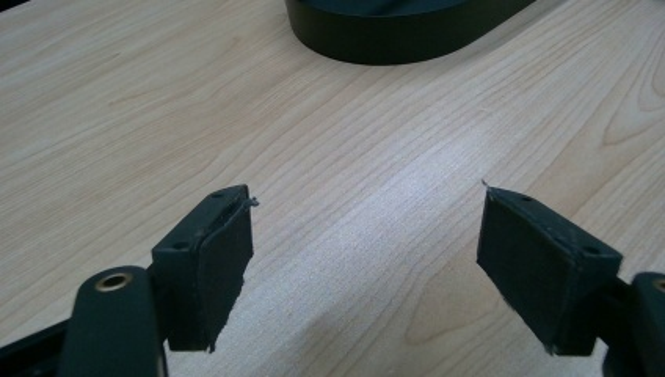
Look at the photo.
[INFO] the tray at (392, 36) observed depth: 19.3cm
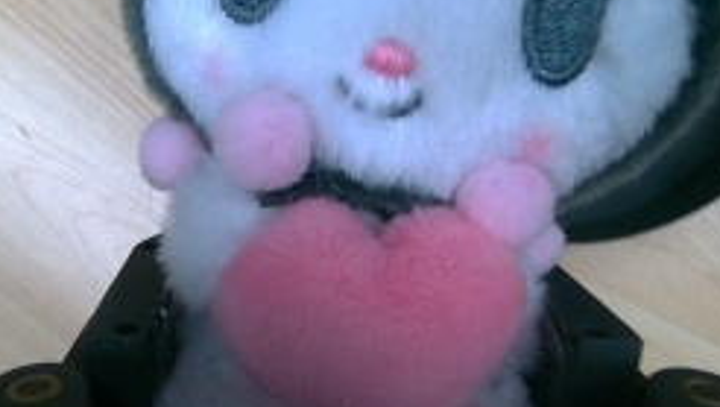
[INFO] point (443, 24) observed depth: 6.9cm
